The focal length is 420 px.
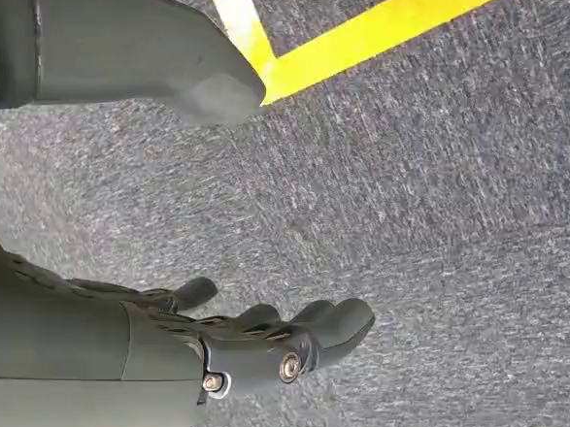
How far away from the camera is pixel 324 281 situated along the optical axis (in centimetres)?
78.6

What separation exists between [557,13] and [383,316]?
20.26 inches

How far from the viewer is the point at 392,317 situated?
758 millimetres

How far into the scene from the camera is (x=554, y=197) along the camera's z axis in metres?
0.589

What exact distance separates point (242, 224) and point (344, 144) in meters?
0.261

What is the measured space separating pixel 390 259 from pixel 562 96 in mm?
332

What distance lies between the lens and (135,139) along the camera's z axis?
84.4cm

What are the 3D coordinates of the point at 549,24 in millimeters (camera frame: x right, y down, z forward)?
(318, -229, 521)

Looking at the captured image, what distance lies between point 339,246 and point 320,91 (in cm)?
26.5

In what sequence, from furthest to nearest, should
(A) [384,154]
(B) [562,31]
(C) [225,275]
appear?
(C) [225,275] → (A) [384,154] → (B) [562,31]

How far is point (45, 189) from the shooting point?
102.1 cm

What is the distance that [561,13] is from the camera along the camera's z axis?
0.513 metres

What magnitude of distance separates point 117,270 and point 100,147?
1.008 ft

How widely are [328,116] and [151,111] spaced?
0.357 meters

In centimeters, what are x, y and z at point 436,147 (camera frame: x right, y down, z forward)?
(21.9, -9.5, 62.3)

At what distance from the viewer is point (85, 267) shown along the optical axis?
106.1cm

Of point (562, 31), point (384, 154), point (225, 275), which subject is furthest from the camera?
point (225, 275)

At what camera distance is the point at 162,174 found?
2.787 ft

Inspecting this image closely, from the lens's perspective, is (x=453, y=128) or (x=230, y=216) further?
(x=230, y=216)

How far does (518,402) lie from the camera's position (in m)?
0.725

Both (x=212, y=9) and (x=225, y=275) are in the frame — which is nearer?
(x=212, y=9)

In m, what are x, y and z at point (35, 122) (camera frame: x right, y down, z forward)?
(-0.589, -0.214, 0.951)
